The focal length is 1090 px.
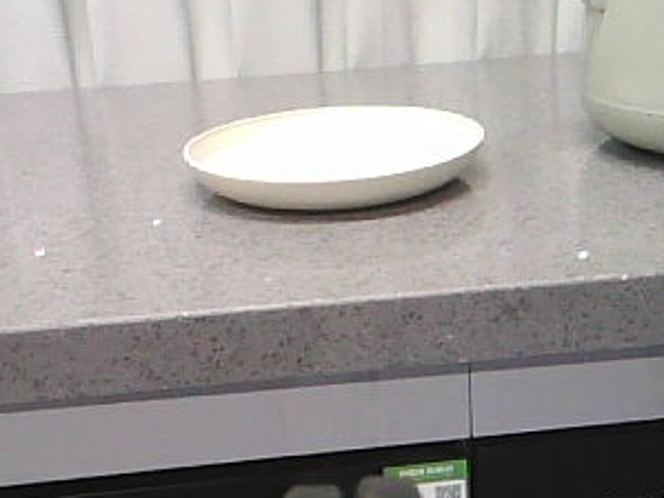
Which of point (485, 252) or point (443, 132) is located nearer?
point (485, 252)

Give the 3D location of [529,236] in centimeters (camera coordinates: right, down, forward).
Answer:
(10.7, -0.6, 60.2)

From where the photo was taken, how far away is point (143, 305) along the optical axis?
21.40 inches

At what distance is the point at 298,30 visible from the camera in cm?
113.1

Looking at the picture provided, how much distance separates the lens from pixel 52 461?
55.8 centimetres

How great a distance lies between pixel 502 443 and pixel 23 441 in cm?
24.3

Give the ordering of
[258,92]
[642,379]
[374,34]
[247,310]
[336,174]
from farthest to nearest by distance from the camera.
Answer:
1. [374,34]
2. [258,92]
3. [336,174]
4. [642,379]
5. [247,310]

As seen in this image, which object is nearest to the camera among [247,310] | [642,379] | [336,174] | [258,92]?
[247,310]

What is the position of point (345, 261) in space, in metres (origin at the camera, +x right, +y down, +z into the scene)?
(0.007, 0.007, 0.585)

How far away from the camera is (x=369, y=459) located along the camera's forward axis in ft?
1.88

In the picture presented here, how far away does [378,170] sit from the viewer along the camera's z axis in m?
0.73

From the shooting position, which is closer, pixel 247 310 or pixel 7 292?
pixel 247 310

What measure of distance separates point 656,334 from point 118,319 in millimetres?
262

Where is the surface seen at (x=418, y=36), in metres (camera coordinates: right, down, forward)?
(0.089, -0.217, 1.147)

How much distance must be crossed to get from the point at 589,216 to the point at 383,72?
1.707 ft

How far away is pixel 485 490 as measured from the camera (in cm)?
58.5

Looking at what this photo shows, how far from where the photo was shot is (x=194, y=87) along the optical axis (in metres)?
1.09

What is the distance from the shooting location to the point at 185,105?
1.02m

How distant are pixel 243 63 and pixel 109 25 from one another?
13.5cm

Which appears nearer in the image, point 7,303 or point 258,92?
point 7,303

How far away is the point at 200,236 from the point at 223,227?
17 mm

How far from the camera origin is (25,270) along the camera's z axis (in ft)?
1.98

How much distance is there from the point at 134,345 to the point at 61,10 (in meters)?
0.67
